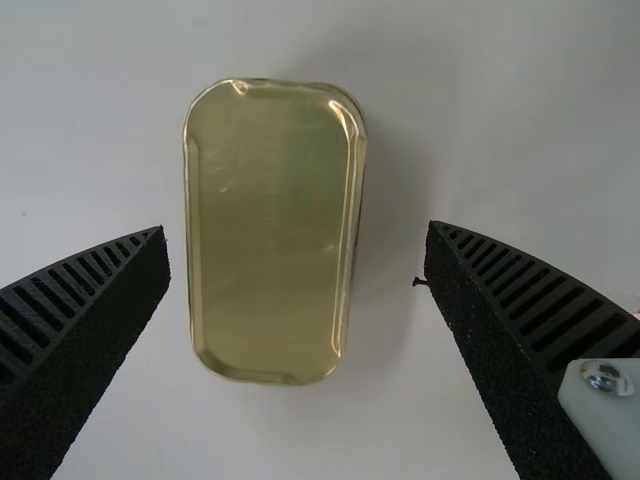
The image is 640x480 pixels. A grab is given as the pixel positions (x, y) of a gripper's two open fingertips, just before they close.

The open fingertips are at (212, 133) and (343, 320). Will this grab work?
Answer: No

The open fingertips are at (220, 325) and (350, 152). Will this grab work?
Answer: No

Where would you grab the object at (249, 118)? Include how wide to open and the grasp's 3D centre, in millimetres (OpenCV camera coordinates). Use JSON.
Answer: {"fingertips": [[182, 219], [383, 235]], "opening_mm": 76, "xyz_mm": [-15, -4, 147]}

